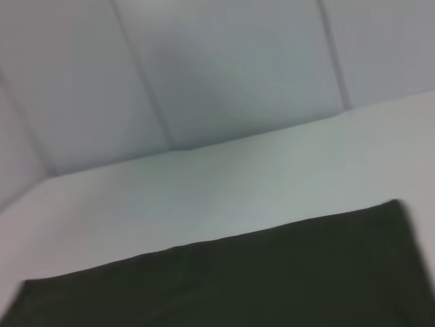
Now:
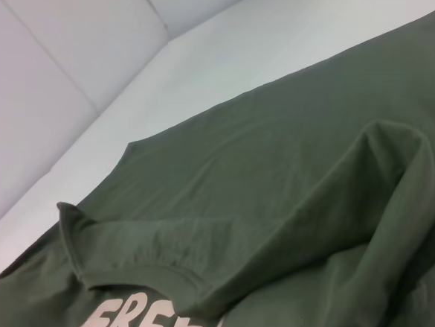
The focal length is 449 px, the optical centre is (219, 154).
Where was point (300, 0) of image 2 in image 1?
[207, 192]
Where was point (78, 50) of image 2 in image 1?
out of view
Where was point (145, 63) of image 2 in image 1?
[6, 203]
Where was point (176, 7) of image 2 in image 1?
[63, 145]
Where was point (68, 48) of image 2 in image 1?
out of view
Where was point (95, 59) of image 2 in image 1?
out of view
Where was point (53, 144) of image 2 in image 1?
out of view
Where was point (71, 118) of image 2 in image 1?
out of view
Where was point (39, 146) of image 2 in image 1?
out of view
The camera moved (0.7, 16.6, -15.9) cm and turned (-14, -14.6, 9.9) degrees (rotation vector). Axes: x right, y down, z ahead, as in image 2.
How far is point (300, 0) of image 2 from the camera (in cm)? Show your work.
Match in image 1: (207, 192)
Lens distortion: small
Corrected for the turn = (207, 192) rotated by (14, 14.6, -9.9) degrees = (321, 72)
Disparity in y = 72 - 0 = 72 px
Pixels from centre = 72 - 154 = -82 px
Depth = (focal length * move down - pixels from centre * move ahead) / disparity = (449 * 16.6 - (-82) * (-15.9)) / 72 = (7453.4 - 1303.8) / 72 = 6149.6 / 72 = 85.4 cm
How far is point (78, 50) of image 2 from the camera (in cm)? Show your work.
Match in image 1: out of view, so can't triangulate
Estimated depth ~ 115.8 cm
